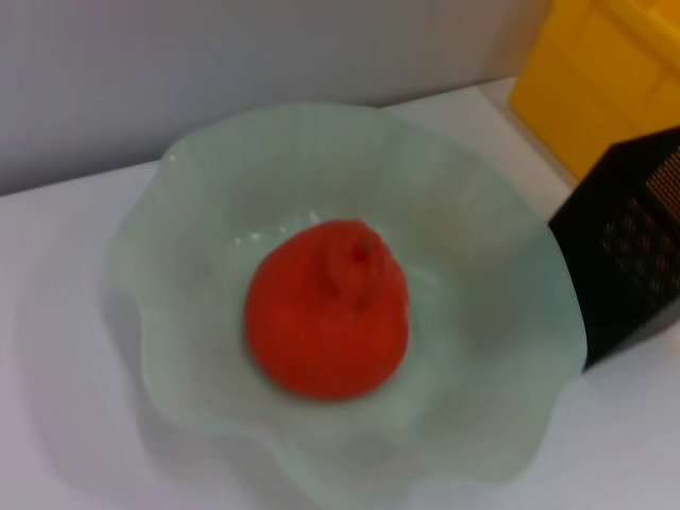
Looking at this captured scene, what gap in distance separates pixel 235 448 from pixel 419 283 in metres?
0.139

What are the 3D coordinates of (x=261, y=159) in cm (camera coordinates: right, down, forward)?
(-3.9, -5.3, 35.3)

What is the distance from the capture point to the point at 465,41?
0.440 meters

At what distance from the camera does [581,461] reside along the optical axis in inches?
13.05

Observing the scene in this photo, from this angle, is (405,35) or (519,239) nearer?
(519,239)

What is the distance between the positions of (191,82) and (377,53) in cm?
12.1

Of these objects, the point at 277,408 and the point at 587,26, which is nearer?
the point at 277,408

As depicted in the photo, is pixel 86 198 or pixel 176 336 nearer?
pixel 176 336

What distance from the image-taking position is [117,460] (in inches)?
11.21

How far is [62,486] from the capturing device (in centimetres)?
27.5

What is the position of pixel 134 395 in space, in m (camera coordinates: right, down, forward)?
(-0.092, 0.064, 0.302)

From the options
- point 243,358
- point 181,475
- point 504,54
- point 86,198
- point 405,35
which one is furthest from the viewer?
point 504,54

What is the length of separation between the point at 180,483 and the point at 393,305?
0.124m

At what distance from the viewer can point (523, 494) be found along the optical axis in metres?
0.315

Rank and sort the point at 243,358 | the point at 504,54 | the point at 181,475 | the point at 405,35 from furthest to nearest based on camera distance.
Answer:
the point at 504,54, the point at 405,35, the point at 243,358, the point at 181,475

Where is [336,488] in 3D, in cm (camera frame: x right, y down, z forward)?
(0.1, 9.0, 25.4)

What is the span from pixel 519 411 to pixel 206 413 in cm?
13.7

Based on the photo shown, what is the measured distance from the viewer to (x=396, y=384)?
0.330 meters

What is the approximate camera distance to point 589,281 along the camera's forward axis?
33.4 cm

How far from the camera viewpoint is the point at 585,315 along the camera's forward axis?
1.125ft

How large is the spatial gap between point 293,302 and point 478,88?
275 millimetres

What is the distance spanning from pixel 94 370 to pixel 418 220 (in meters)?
0.191

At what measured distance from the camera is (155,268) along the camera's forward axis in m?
0.301
